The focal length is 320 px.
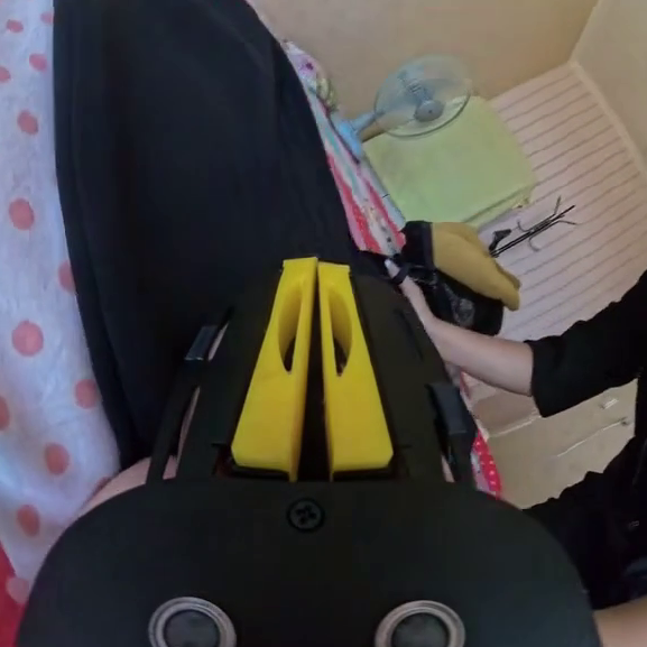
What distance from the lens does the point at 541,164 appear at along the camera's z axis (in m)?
2.141

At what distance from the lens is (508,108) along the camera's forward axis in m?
2.111

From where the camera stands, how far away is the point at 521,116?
2.093m

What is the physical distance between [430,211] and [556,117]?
167.3cm

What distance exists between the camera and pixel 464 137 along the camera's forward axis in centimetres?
201.5

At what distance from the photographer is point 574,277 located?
7.290 ft

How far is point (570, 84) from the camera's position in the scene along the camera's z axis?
1.858 metres

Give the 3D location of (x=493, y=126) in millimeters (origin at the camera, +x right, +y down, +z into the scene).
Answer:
(1379, -1506, 1975)

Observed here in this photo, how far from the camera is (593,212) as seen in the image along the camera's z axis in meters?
2.060

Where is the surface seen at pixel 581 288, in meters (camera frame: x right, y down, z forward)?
(2.237, -0.207, 2.214)

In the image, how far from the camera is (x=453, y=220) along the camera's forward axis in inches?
83.64

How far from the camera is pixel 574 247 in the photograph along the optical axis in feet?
7.145

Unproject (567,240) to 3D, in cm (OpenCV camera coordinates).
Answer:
(211.4, -62.5, 219.0)
